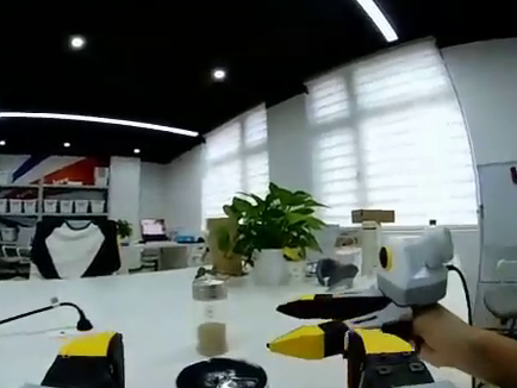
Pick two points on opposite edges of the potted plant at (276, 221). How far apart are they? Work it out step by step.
Actual span ≈ 31.6 cm
Edges: (243, 257), (304, 192)
Span in the image = √((304 − 243)² + (257 − 192)²) = 89 px
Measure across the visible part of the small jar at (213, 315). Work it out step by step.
Actual span ≈ 5.0 cm
Edges: (193, 315), (226, 315)
Span in the image = 226 − 193 = 33 px
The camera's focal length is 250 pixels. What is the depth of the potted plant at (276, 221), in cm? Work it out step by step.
Distance from the camera = focal length × actual span / span in the image = 250 × 31.6 / 89 = 88.8 cm
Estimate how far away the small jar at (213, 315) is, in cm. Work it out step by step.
Distance from the camera = focal length × actual span / span in the image = 250 × 5.0 / 33 = 37.9 cm
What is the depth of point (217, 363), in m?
0.138
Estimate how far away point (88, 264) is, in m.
0.971
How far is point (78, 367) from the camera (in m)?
0.064
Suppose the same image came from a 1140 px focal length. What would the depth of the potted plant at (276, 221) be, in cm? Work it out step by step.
Distance from the camera = focal length × actual span / span in the image = 1140 × 31.6 / 89 = 404.8 cm
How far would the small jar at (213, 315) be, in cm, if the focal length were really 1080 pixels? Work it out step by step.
Distance from the camera = focal length × actual span / span in the image = 1080 × 5.0 / 33 = 163.6 cm
